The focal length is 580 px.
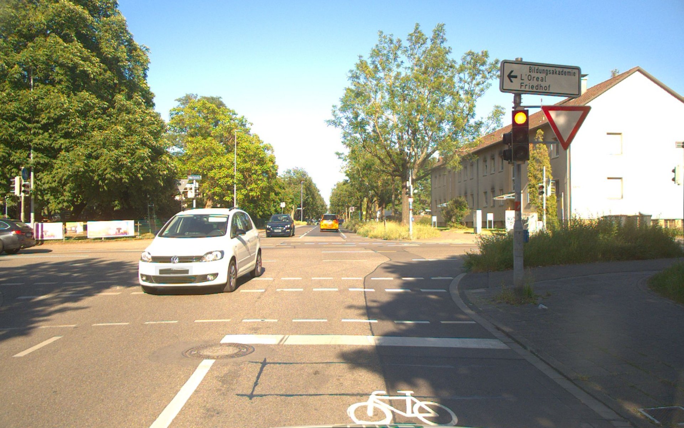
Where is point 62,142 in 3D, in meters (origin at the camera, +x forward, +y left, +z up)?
(29.58, 14.68, 3.33)

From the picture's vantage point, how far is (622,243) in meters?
14.3

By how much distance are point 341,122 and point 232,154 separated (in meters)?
17.6

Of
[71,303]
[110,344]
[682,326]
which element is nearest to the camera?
[110,344]

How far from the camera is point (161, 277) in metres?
10.7

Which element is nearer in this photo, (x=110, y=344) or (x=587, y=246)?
(x=110, y=344)

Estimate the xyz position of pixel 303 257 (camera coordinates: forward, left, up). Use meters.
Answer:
(19.66, 1.50, -1.54)

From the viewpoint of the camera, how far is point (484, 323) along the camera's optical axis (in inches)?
320

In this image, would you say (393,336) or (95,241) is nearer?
(393,336)

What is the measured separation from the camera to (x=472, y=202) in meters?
57.5

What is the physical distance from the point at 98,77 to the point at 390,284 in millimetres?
26954

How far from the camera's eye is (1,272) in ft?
52.5

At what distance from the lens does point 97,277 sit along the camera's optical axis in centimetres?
1427

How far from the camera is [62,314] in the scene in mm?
9178

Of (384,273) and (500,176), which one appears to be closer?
(384,273)

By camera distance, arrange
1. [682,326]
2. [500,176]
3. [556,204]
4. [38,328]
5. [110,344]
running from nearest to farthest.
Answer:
[110,344]
[682,326]
[38,328]
[556,204]
[500,176]

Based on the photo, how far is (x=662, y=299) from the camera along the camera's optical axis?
880cm

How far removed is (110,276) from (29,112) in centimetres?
1874

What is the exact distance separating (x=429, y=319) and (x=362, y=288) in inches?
126

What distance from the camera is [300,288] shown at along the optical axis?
449 inches

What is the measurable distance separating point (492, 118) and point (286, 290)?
29.3m

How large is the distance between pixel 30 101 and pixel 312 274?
21322mm

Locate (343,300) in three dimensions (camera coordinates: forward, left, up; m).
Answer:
(9.88, 0.07, -1.47)
